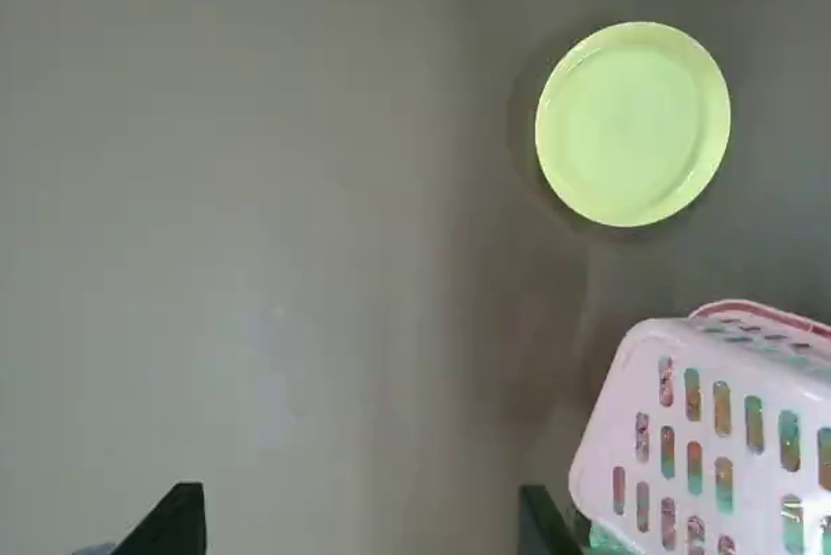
Question: Give me the side offset to the basket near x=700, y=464, measured from the fingertips. No need to be exact. Answer in a sentence.
Answer: The sideways correction needed to align the end effector with the basket is 19 centimeters to the right.

Question: How far must you still advance to be level with the basket? No need to be exact. Answer in a sentence.
Answer: The approach-axis offset between the TCP and the basket is 15 centimeters.

